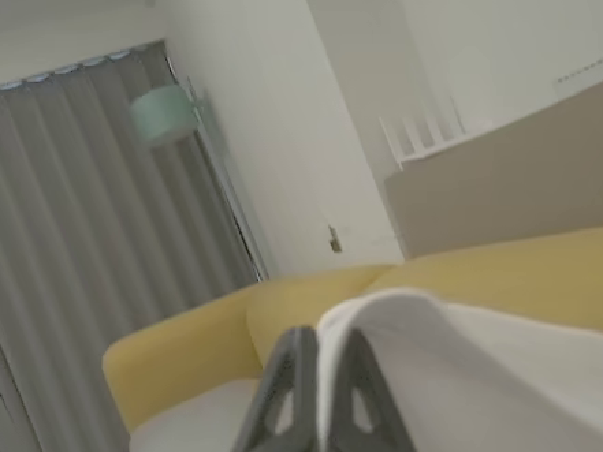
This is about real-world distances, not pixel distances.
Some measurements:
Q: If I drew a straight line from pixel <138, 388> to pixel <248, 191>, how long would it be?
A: About 3.5 feet
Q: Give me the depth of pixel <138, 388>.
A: About 8.9 feet
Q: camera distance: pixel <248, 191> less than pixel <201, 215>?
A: Yes
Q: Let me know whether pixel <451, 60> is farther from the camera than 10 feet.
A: No
